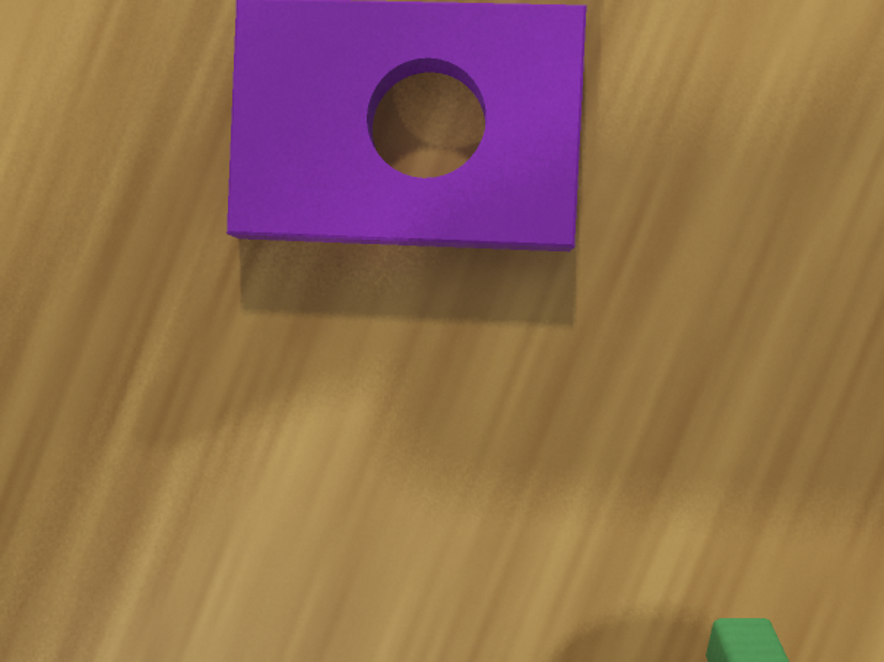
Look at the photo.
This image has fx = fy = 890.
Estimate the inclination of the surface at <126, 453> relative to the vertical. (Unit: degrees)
About 90°
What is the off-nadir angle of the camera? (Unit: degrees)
About 2°
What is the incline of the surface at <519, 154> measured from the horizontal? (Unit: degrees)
About 0°
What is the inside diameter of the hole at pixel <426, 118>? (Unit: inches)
About 0.8 in
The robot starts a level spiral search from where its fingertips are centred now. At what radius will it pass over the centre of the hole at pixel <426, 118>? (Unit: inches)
About 3.3 in
